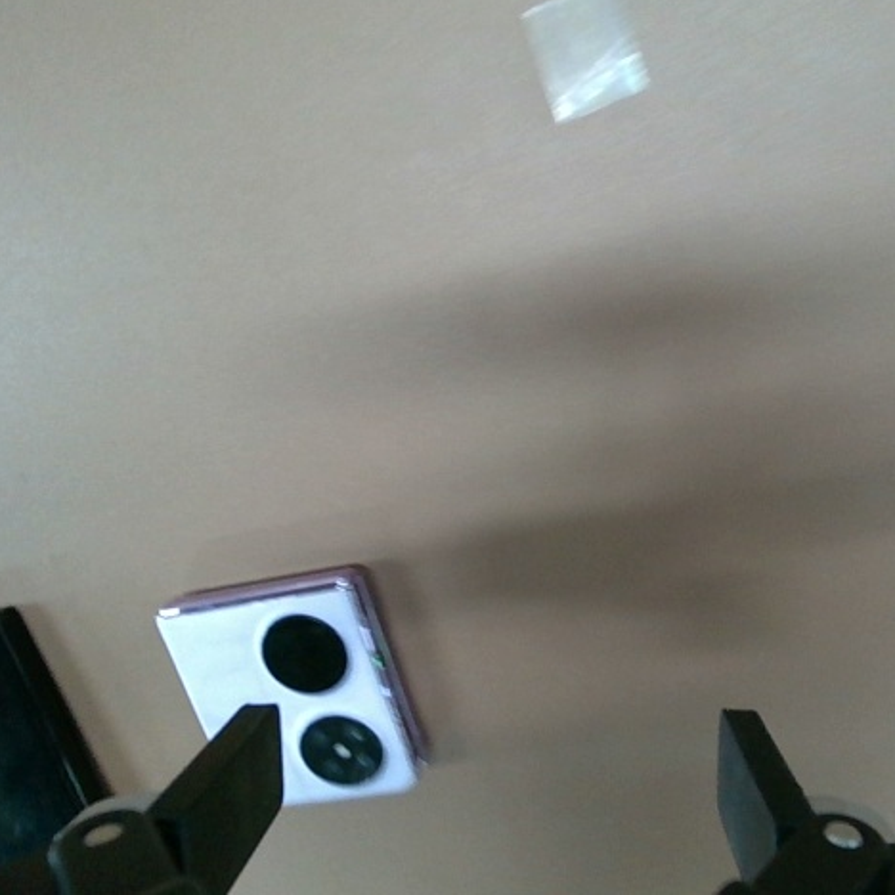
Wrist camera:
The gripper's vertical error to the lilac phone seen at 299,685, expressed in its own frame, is 2.9 centimeters down.
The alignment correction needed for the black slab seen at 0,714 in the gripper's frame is 20.1 centimeters left and 5.2 centimeters down.
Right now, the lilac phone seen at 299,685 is 12.1 centimeters from the gripper tips.
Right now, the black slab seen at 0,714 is 23.7 centimeters from the gripper tips.
